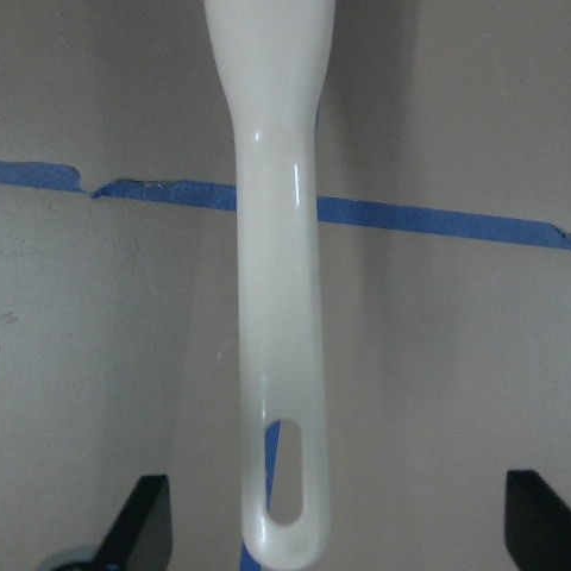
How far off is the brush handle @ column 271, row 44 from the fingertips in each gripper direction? Should be 0.018 m to the left, 0.127 m up and 0.006 m forward.
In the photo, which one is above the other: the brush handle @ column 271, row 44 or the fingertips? The brush handle @ column 271, row 44 appears above the fingertips in the photo.
